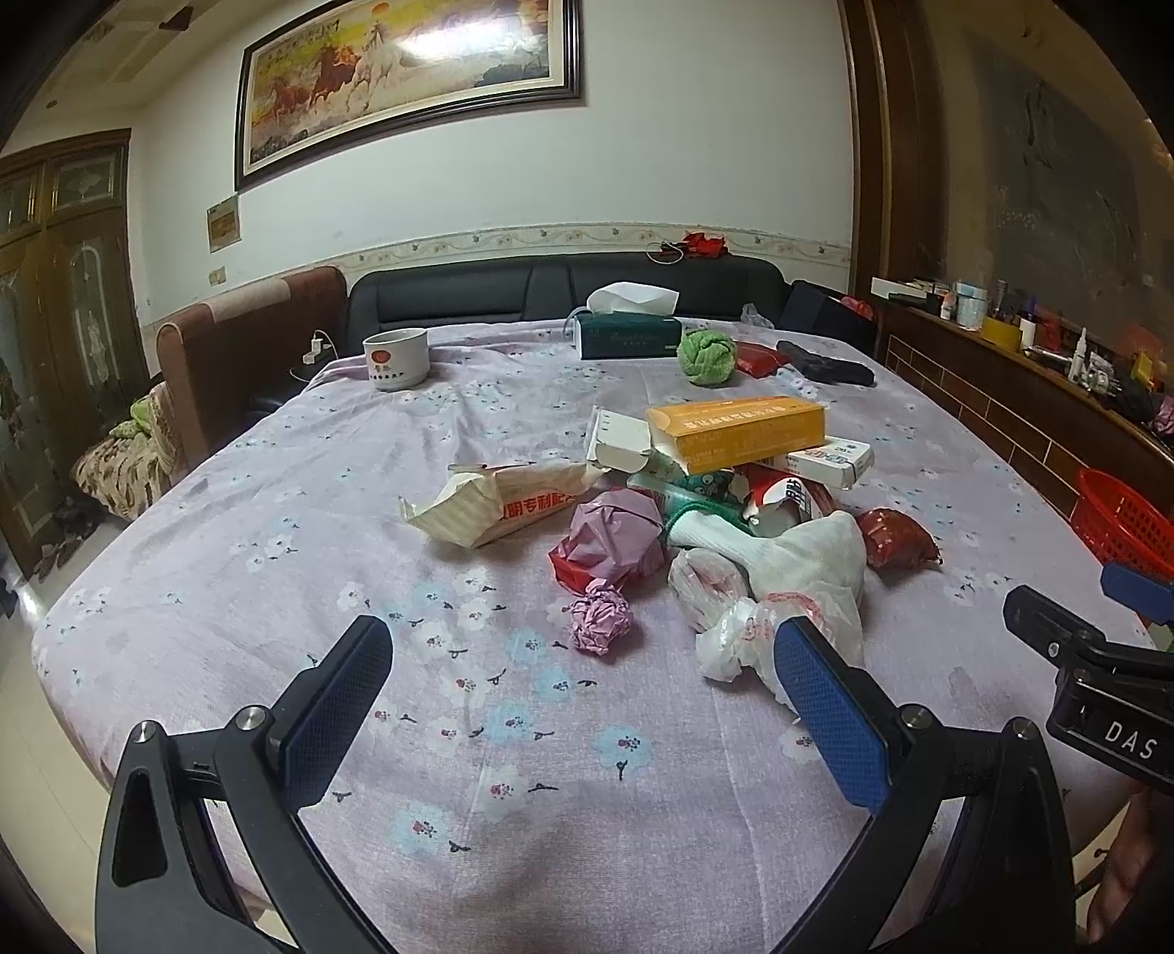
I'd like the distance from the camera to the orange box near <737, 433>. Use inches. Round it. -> 9 in or so.
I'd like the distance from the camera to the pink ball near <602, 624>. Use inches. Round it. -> 7 in or so.
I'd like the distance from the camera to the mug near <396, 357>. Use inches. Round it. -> 19 in or so.
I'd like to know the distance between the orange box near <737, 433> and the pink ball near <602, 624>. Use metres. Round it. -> 0.13 m or so.
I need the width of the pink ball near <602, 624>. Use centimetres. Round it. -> About 3 cm, judging by the image.
